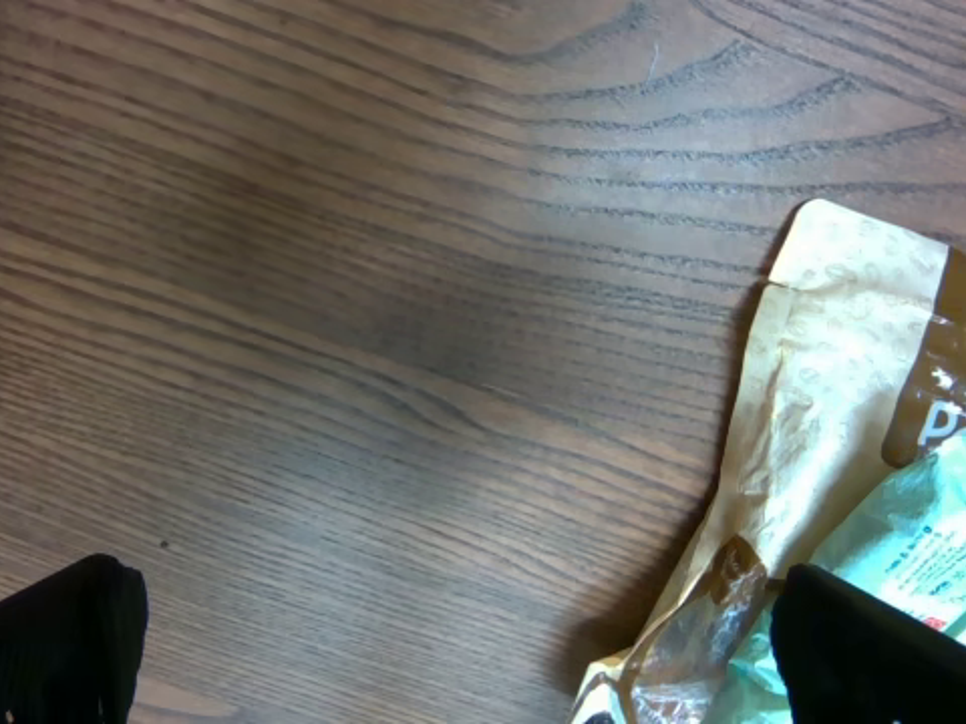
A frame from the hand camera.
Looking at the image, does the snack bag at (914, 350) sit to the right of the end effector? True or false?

True

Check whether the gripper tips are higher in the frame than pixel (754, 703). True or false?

True

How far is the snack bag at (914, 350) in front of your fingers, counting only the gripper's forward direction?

10.0 centimetres

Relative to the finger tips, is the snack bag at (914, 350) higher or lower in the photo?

Higher

